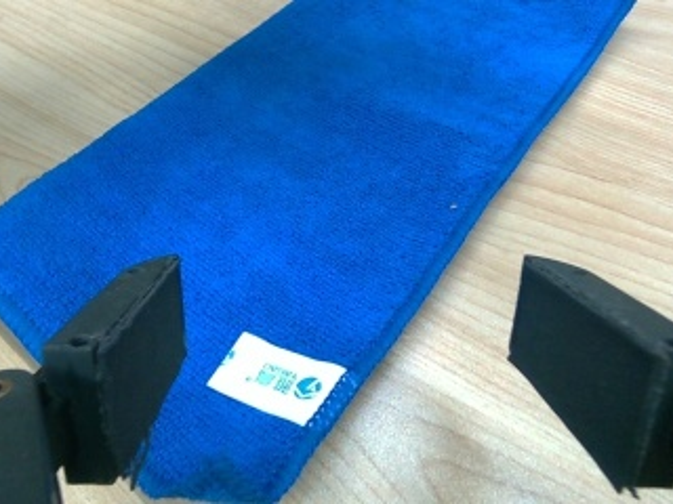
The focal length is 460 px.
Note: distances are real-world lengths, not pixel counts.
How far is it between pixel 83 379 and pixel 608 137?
212 mm

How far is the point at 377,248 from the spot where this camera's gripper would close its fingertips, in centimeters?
5.3

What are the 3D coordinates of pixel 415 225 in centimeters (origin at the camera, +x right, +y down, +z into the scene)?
(2.9, -1.0, 17.0)

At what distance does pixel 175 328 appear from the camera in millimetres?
91

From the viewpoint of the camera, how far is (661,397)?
0.066 metres

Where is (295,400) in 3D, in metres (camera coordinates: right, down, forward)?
(-0.012, 0.044, 0.135)

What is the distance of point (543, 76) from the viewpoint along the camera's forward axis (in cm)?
21.3

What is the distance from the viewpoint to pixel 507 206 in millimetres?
179

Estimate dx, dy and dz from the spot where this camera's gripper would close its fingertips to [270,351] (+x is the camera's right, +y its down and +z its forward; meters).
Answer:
(-0.023, 0.025, 0.032)

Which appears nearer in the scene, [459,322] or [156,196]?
[459,322]

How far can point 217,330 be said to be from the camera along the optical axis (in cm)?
14.9

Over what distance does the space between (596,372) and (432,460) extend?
0.068m

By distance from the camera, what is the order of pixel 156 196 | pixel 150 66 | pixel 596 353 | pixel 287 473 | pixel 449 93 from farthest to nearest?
1. pixel 150 66
2. pixel 449 93
3. pixel 156 196
4. pixel 287 473
5. pixel 596 353

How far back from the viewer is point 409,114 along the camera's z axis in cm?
20.1

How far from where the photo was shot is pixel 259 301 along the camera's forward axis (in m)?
0.155

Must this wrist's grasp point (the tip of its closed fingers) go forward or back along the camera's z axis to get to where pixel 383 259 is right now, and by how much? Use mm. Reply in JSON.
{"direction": "forward", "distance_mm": 49}

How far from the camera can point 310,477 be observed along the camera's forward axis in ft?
0.419

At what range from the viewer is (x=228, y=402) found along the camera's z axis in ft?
0.448

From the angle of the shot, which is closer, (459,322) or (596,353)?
(596,353)

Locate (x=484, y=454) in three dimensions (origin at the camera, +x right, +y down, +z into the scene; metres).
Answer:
(0.041, 0.057, 0.131)

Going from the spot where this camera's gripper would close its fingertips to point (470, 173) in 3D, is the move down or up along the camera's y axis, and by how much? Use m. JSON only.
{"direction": "up", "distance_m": 0.037}

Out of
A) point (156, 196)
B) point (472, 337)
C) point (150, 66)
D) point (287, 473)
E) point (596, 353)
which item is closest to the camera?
point (596, 353)

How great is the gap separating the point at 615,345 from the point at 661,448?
1.5cm

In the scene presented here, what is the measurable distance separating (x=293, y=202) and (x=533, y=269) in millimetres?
104

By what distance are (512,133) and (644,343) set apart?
14.3cm

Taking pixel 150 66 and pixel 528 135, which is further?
pixel 150 66

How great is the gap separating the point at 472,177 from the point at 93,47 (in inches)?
8.75
